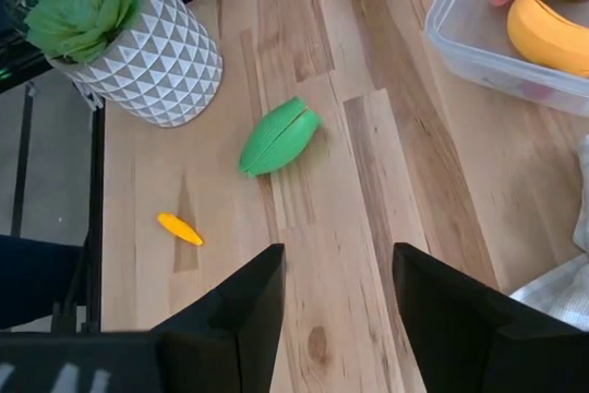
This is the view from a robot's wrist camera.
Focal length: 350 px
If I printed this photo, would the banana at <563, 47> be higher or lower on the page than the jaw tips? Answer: higher
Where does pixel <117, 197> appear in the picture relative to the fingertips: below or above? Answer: above
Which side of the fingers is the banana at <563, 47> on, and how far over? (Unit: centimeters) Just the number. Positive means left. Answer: -17.9
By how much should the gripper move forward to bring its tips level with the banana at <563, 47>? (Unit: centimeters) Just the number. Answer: 18.9
